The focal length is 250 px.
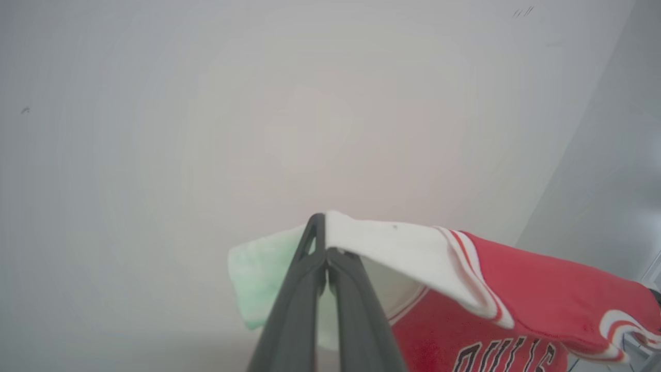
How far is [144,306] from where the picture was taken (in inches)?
13.64

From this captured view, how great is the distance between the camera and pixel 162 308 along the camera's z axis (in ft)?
1.159

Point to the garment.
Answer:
(521,289)

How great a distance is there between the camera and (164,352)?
37.4 centimetres

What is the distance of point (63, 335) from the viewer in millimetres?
335

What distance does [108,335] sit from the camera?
34.9cm

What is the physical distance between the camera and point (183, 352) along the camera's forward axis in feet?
1.250

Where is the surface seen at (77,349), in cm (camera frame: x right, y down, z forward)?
(-36.6, 25.0, 34.4)

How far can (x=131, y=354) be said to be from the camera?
14.30 inches

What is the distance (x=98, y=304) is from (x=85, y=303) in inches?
0.63

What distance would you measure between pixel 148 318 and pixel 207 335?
86mm

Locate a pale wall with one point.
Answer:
(257, 104)

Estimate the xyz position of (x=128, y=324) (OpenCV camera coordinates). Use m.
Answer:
(-0.286, 0.210, 0.350)

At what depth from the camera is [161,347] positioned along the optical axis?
0.371 metres
